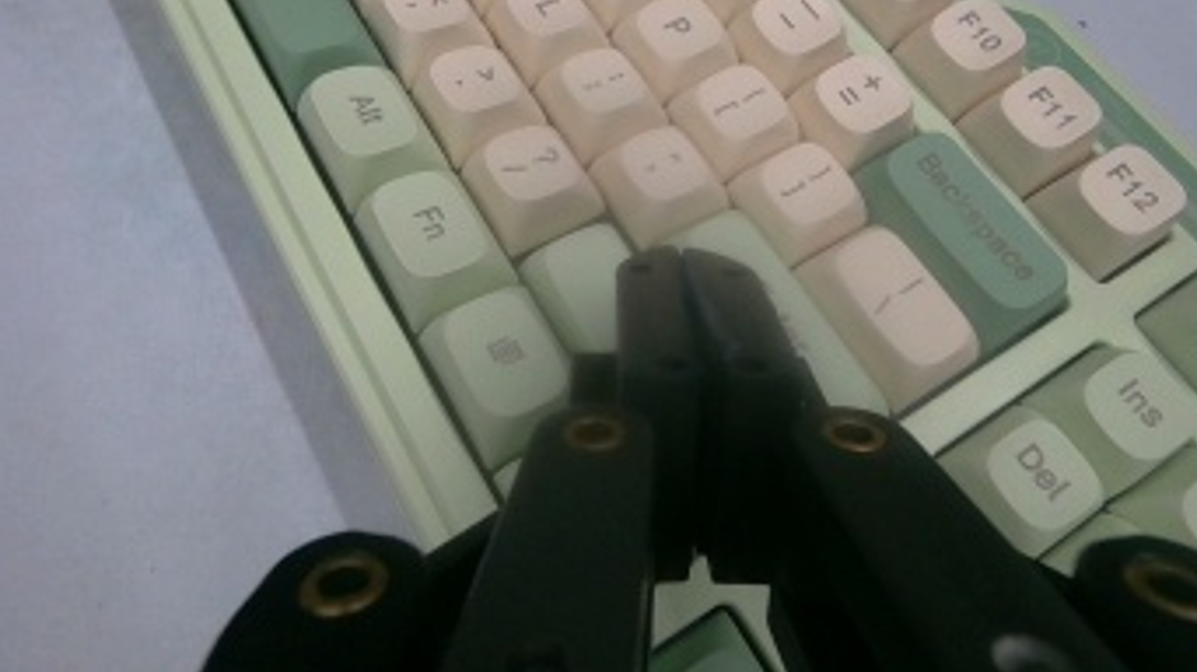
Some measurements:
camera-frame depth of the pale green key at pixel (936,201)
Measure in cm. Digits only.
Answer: 12.2
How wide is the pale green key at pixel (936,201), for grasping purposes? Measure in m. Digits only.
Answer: 0.017
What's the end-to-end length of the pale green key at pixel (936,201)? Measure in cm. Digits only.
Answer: 3.4
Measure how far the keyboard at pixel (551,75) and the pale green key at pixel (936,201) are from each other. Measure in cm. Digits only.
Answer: 6.7
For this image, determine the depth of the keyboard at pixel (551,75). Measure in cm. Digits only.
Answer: 12.9
